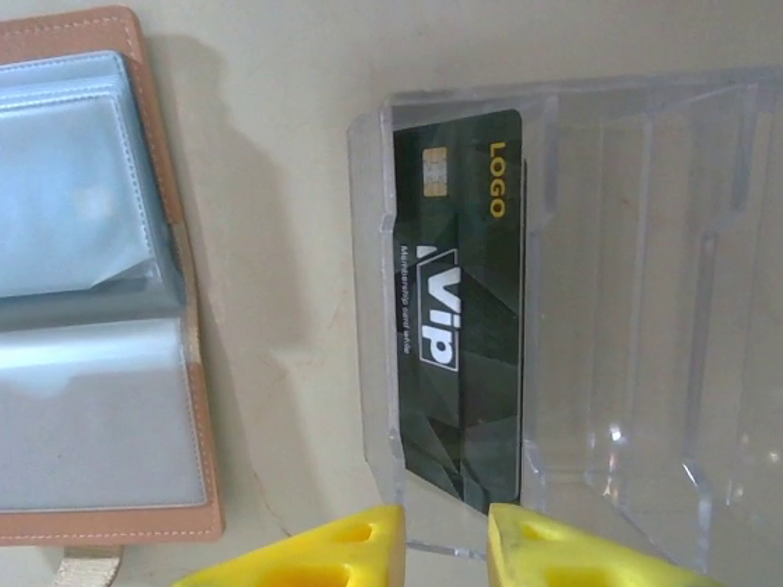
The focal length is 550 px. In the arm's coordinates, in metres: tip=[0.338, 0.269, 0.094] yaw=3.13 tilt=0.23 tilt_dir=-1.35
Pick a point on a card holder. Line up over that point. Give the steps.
Card holder: pixel (92, 526)
Where the gripper would land: (455, 432)
Error right in the image ≈ -0.122 m
Error up in the image ≈ -0.052 m
Image right, in the arm's axes = (cos(yaw), sin(yaw)) = (cos(3.13), sin(3.13)) = (-1.000, 0.012)
Image up, in the arm's axes = (-sin(yaw), cos(yaw)) = (-0.012, -1.000)
Move = error right · image right + error up · image up = -0.122 · (-1.000, 0.012) + (-0.052) · (-0.012, -1.000) = (0.123, 0.051) m
New position = tip + move = (0.338, 0.269) + (0.123, 0.051) = (0.461, 0.320) m
Distance to move = √(0.123² + 0.051²) = 0.133 m
Lined up to begin with (within 0.02 m)? 0.133 ≥ 0.02, so no
